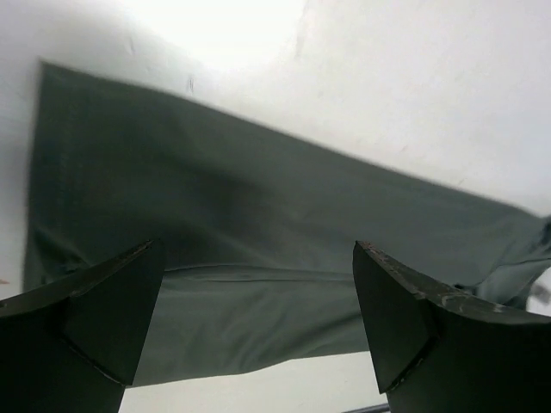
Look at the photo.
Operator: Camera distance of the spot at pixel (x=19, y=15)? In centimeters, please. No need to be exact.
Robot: Approximately 14 cm.
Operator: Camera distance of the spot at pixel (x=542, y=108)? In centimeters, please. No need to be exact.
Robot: Approximately 31 cm.
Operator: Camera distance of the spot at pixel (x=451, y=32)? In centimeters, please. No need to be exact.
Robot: Approximately 23 cm.
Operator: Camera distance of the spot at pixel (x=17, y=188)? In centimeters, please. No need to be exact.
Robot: Approximately 17 cm.
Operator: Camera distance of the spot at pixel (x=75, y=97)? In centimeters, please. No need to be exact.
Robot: Approximately 16 cm.
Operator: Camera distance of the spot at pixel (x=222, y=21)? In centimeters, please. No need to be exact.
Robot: Approximately 17 cm.
